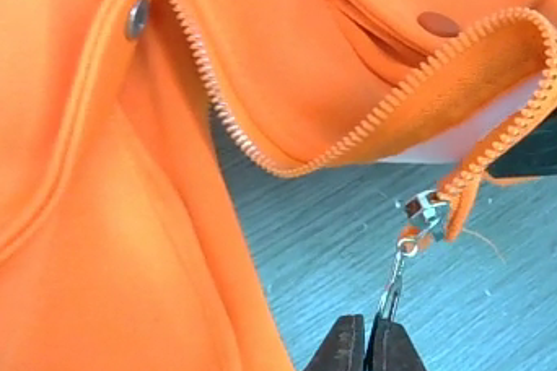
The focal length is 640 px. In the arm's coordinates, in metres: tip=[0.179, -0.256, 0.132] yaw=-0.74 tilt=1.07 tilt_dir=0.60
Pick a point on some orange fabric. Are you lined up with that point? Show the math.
Orange fabric: at (54, 282)
Where the gripper would land if it went straight down: (260, 339)
Offset right in the picture ≈ -0.069 m
Offset up in the picture ≈ 0.015 m
Picture right, in the arm's axes = (cos(yaw), sin(yaw)) = (cos(-0.74), sin(-0.74)) = (0.738, -0.674)
Picture up, in the arm's axes = (-sin(yaw), cos(yaw)) = (0.674, 0.738)
Move = offset right × picture right + offset up × picture up = -0.069 × (0.738, -0.674) + 0.015 × (0.674, 0.738) = (-0.041, 0.058) m
New position = tip + move = (0.179, -0.256) + (-0.041, 0.058) = (0.138, -0.198) m
Length of the move = √((-0.041)² + 0.058²) = 0.071 m
Lined up (within 0.02 m)? 0.071 ≥ 0.02, so no
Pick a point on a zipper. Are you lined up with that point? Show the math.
Zipper: at (521, 124)
Where the gripper would land if it went straight down: (260, 339)
Offset right in the picture ≈ 0.031 m
Offset up in the picture ≈ 0.049 m
Picture right, in the arm's axes = (cos(yaw), sin(yaw)) = (cos(-0.74), sin(-0.74)) = (0.738, -0.674)
Picture up, in the arm's axes = (-sin(yaw), cos(yaw)) = (0.674, 0.738)
Move = offset right × picture right + offset up × picture up = 0.031 × (0.738, -0.674) + 0.049 × (0.674, 0.738) = (0.056, 0.015) m
New position = tip + move = (0.179, -0.256) + (0.056, 0.015) = (0.235, -0.241) m
Length of the move = √(0.056² + 0.015²) = 0.058 m
Lined up (within 0.02 m)? 0.058 ≥ 0.02, so no
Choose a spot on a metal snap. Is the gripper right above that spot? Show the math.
Metal snap: at (137, 18)
Where the gripper would land if it went straight down: (260, 339)
Offset right in the picture ≈ -0.052 m
Offset up in the picture ≈ 0.093 m
Picture right, in the arm's axes = (cos(yaw), sin(yaw)) = (cos(-0.74), sin(-0.74)) = (0.738, -0.674)
Picture up, in the arm's axes = (-sin(yaw), cos(yaw)) = (0.674, 0.738)
Move = offset right × picture right + offset up × picture up = -0.052 × (0.738, -0.674) + 0.093 × (0.674, 0.738) = (0.024, 0.104) m
New position = tip + move = (0.179, -0.256) + (0.024, 0.104) = (0.203, -0.152) m
Length of the move = √(0.024² + 0.104²) = 0.107 m
Lined up (within 0.02 m)? 0.107 ≥ 0.02, so no
